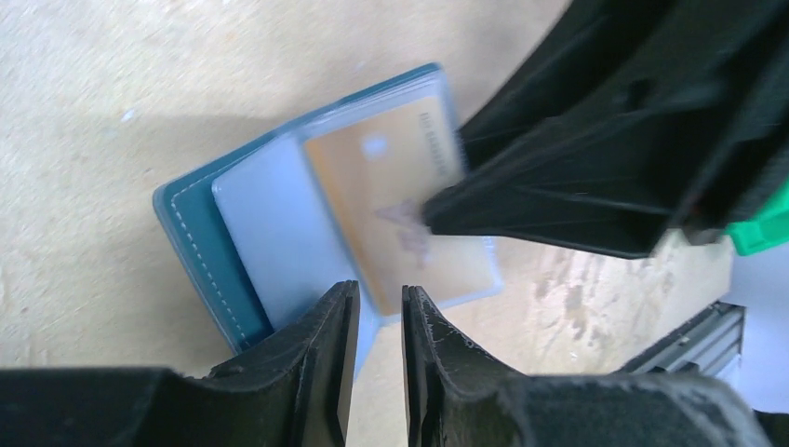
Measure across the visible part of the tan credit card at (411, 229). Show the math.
Real span ~ 8.1 cm
Edges: (370, 118), (438, 302)
Span in the image = sqrt((438 - 370)**2 + (302 - 118)**2) = 196 px
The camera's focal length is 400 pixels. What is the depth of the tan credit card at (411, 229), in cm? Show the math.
Depth = focal length * real span / span in the image = 400 * 8.1 / 196 = 16.5 cm
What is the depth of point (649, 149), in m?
0.125
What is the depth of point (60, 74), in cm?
11.8
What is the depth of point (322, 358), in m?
0.087
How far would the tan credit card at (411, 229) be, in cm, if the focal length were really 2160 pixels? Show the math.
Depth = focal length * real span / span in the image = 2160 * 8.1 / 196 = 89.3 cm
